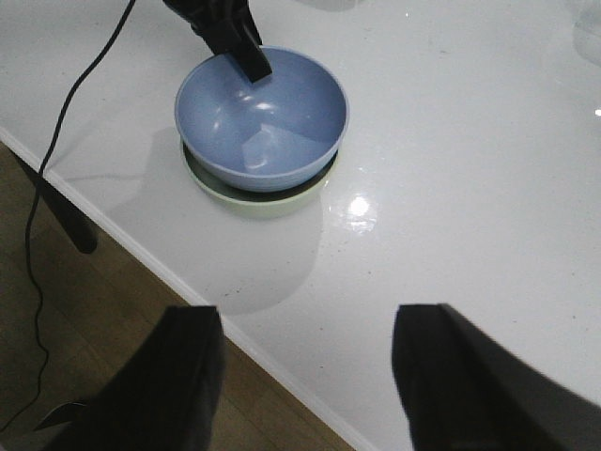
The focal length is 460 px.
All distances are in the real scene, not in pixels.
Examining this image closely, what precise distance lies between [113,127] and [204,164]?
16.2 centimetres

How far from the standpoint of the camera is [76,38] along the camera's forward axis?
52.7 cm

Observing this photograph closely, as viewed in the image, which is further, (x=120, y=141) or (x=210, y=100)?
(x=120, y=141)

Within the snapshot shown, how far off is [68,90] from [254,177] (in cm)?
27.4

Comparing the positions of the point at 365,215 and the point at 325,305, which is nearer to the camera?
the point at 325,305

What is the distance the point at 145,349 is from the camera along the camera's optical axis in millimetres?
89

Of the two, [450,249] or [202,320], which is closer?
[202,320]

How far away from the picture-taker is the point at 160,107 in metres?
0.48

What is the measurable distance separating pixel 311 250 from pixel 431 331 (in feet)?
1.00

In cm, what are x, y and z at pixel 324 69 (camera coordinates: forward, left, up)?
(37.9, -2.2, 11.9)

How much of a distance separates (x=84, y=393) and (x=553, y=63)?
1.09 meters

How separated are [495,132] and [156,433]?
1.582ft

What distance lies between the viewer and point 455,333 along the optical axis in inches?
3.70

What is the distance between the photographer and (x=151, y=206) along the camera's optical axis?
0.41 m

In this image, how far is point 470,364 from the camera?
0.09 meters

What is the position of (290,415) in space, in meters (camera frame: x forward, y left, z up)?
(1.024, 0.015, -0.443)

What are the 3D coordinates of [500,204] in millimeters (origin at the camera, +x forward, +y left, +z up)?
(433, -190, 10)

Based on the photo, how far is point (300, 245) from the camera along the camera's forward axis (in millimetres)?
401

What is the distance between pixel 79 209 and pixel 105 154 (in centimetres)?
6.0

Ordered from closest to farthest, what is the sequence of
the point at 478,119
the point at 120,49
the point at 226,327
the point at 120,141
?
1. the point at 226,327
2. the point at 120,141
3. the point at 478,119
4. the point at 120,49

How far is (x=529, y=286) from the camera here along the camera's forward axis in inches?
15.37

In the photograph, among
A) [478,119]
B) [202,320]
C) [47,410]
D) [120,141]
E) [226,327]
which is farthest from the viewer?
[47,410]

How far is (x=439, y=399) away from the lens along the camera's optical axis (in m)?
0.08
